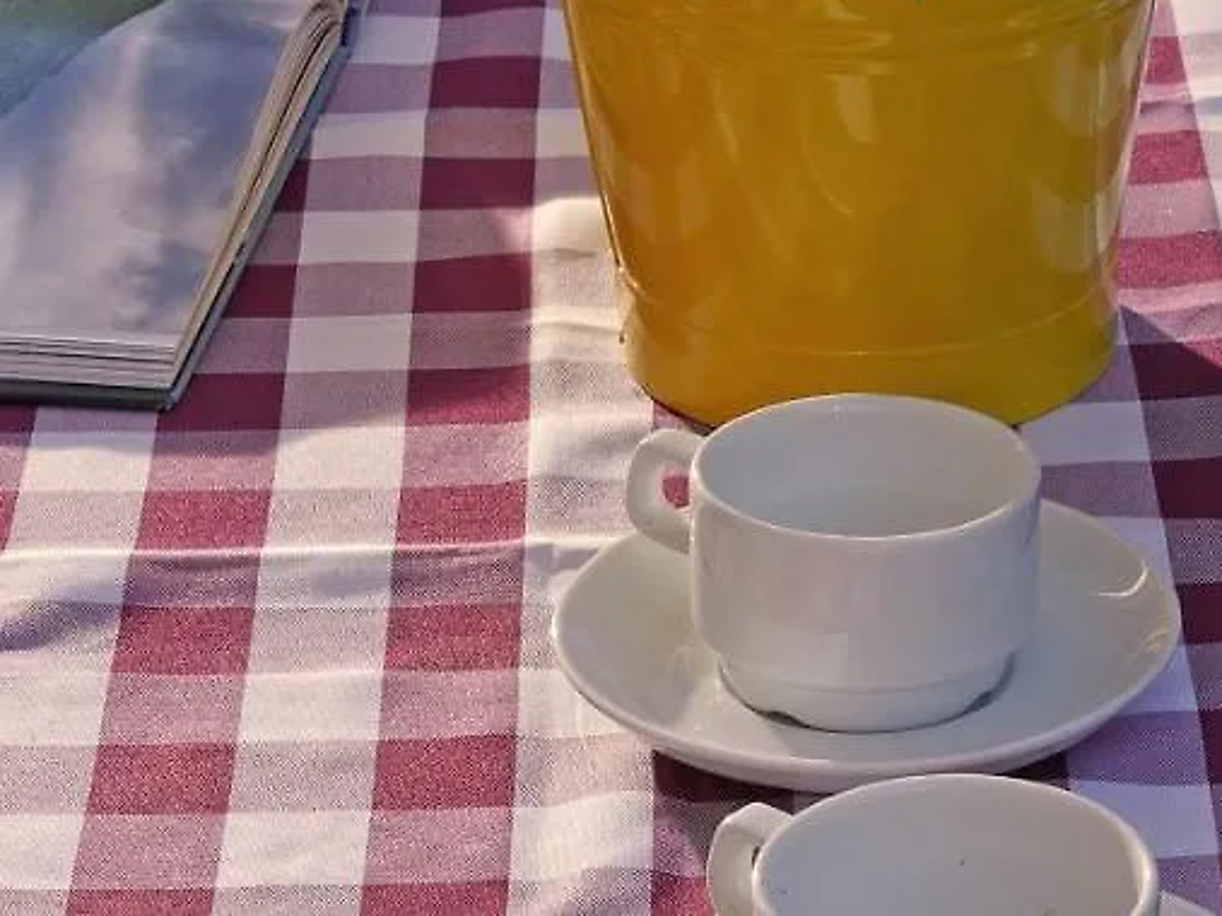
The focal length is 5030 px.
depth from camera for the yellow metal bucket
No need to be exact. Answer in a sentence. -> Looking through the camera, the yellow metal bucket is about 48 inches away.
Distance of the white saucer seen at (748, 743) from the lens? No need to be exact. Answer in a sentence. -> The z-distance from the camera to the white saucer seen at (748, 743) is 44 inches.
So how long's the white saucer seen at (748, 743)? No need to be exact. Answer in a sentence. -> The true length of the white saucer seen at (748, 743), not its pixel size, is 5 inches.
